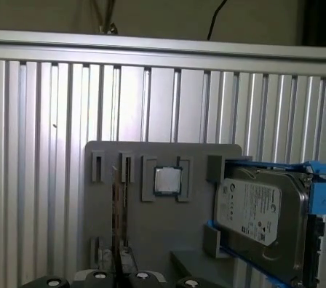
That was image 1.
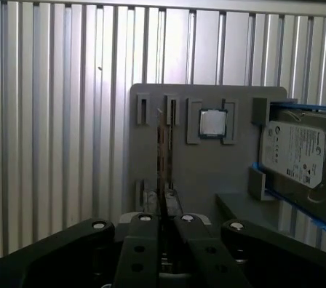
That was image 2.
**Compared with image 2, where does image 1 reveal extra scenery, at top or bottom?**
Top.

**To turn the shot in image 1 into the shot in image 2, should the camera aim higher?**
No.

